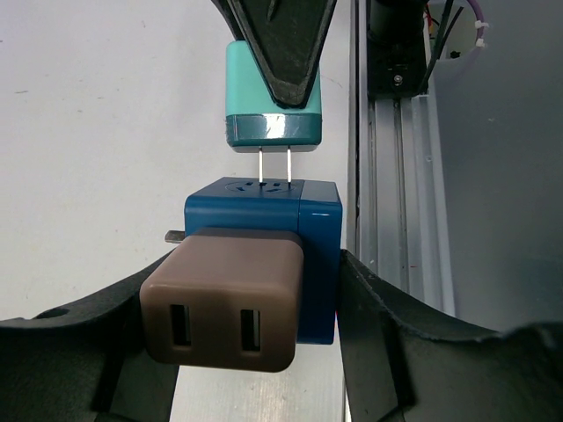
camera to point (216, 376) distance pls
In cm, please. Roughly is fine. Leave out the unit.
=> 34
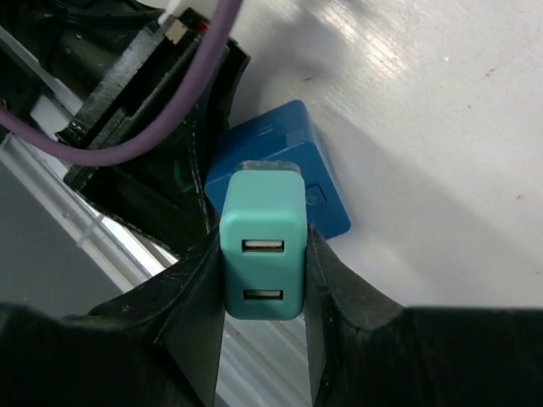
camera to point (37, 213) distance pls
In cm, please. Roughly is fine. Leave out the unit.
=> 34
